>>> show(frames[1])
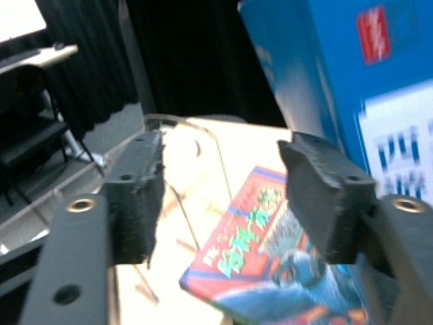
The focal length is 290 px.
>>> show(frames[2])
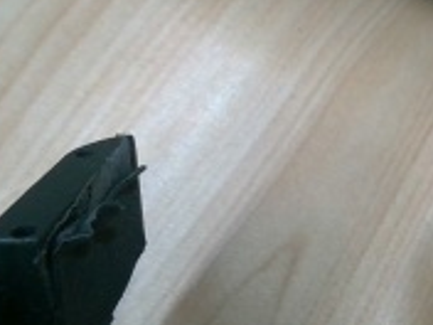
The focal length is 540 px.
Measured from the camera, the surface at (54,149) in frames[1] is seven feet away.
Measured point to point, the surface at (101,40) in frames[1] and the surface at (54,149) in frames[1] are three feet apart.
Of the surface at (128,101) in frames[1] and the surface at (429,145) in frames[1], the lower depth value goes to the surface at (429,145) in frames[1].
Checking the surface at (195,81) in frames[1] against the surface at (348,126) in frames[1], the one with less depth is the surface at (348,126) in frames[1].
